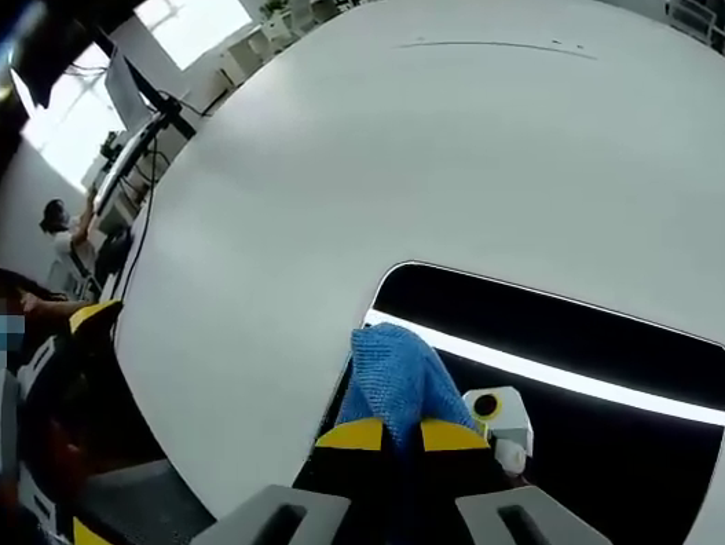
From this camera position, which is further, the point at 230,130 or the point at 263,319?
the point at 230,130

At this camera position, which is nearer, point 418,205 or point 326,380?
point 326,380

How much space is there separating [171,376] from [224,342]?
8.6 cm

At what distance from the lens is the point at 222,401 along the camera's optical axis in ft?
0.598

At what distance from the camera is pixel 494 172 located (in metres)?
0.180

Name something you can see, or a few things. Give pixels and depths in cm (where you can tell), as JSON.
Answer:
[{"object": "blue cleaning cloth", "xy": [395, 376], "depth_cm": 10.4}, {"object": "mirror", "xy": [590, 430]}]

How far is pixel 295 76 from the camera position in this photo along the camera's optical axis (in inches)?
17.86

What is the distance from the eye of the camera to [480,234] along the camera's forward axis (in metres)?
0.163

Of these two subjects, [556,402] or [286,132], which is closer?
[556,402]

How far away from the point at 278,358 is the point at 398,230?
4.54 inches

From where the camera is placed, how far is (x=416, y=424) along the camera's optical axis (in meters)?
0.093

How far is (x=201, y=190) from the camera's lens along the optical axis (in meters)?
0.356

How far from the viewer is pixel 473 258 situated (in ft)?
0.518

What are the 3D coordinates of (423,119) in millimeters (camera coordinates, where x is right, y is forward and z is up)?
(53, 236, 143)

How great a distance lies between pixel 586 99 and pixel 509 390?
28.2cm

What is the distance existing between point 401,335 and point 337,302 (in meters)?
0.070

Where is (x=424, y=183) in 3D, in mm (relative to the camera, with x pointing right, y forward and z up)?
(44, 198, 64)

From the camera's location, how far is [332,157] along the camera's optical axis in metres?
0.256
